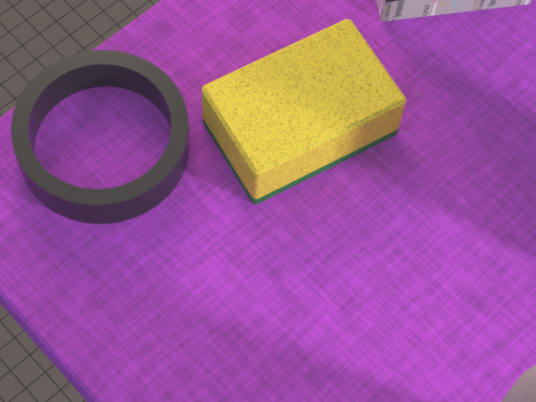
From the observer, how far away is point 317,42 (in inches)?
26.48

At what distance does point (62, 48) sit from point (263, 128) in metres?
1.09

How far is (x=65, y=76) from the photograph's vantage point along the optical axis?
2.227 ft

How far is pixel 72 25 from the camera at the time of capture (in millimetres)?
1709

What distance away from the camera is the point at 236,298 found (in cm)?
64.9

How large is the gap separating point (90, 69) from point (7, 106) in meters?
1.00

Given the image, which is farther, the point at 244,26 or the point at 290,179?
the point at 244,26

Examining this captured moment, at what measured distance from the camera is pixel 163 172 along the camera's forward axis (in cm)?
65.2

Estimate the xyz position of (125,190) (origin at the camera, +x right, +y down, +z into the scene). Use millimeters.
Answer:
(-74, -5, 647)

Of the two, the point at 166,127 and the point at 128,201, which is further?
the point at 166,127

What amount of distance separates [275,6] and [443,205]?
0.16 m

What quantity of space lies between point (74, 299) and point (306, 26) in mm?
211

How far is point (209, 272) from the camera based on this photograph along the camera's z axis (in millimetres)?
654

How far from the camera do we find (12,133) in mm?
659

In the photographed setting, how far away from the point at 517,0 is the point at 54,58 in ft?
3.46

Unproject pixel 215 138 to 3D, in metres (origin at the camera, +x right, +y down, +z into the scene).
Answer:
(-0.029, -0.034, 0.682)

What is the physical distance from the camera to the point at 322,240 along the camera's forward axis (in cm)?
66.4

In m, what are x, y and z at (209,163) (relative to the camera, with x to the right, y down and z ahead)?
(-0.032, -0.020, 0.682)

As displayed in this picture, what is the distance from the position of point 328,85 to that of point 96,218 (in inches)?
5.59

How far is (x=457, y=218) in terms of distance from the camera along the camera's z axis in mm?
673
